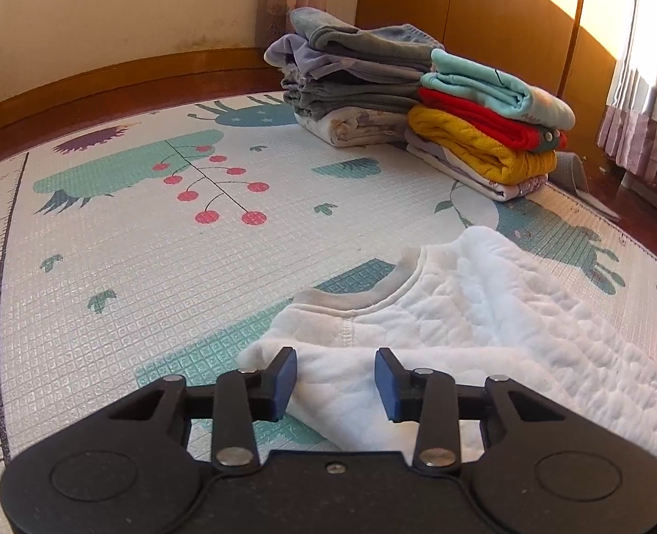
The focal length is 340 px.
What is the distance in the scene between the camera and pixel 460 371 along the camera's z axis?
154 mm

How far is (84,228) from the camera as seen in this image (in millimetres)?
281

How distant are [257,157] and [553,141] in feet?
1.377

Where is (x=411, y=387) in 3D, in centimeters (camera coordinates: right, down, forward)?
(2.5, 3.7, 9.9)

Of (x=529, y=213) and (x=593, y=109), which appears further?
(x=593, y=109)

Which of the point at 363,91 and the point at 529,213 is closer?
the point at 529,213

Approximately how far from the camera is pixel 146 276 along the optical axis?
24.0 cm

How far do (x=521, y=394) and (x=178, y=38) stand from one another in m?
1.489

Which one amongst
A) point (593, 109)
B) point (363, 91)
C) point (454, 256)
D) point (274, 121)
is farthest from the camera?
point (593, 109)

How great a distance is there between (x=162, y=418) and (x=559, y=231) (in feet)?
1.565

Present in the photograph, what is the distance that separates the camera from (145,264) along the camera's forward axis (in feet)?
0.824

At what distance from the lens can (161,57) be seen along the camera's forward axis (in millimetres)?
1039

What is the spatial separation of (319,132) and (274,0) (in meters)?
1.078

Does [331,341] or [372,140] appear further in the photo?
[372,140]

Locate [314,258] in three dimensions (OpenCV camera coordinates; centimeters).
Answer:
(-1.1, -0.7, 27.9)

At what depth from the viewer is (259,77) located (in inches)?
43.03

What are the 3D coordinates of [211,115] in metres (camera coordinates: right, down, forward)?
(-0.229, -0.294, 0.596)

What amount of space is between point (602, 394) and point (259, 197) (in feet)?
1.128

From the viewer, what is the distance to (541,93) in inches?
13.07

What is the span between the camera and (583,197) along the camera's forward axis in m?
0.510

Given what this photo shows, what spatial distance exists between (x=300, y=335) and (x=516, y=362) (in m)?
0.117

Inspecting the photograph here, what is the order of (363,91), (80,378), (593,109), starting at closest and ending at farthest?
(80,378) < (363,91) < (593,109)

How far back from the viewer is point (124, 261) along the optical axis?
0.820ft
